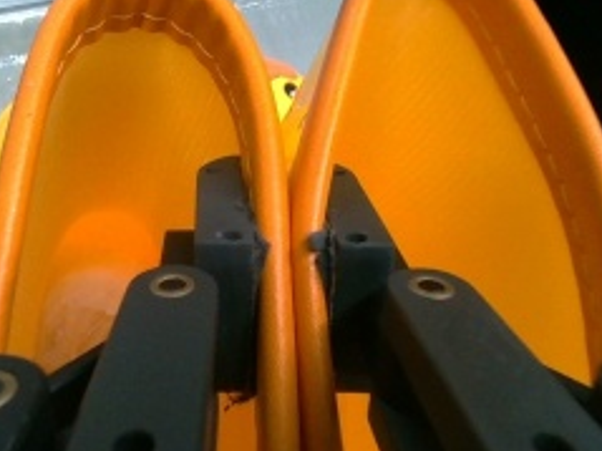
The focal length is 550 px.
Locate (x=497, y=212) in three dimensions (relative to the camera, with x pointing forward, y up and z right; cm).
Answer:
(17.2, 0.4, 5.8)

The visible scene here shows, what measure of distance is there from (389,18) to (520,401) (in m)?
0.130

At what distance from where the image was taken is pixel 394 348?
7.6 cm

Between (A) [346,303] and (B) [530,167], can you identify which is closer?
(A) [346,303]

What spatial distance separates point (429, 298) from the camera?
0.077 m

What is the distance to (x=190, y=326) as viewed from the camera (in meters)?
0.067

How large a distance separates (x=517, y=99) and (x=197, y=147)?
9.9 centimetres

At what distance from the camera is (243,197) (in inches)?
3.86

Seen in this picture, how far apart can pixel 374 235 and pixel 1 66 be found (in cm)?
24.5

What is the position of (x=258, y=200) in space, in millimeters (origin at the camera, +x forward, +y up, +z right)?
(93, 4, -8)

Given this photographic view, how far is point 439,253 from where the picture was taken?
17.4 centimetres

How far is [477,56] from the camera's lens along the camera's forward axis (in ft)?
0.573

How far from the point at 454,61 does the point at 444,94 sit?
1.1cm

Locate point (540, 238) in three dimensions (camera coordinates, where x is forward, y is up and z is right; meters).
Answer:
(0.168, -0.004, 0.069)

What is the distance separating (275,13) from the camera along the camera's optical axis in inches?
13.24

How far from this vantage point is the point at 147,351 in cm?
6.2

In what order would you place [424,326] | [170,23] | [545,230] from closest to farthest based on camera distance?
[424,326]
[170,23]
[545,230]

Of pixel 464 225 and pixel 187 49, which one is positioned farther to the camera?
pixel 464 225

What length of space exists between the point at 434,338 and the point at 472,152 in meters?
0.118

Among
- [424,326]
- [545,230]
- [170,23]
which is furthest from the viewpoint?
[545,230]

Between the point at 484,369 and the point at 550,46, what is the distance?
0.431ft

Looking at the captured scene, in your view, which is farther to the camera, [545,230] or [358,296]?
[545,230]

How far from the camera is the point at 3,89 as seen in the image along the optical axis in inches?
9.90
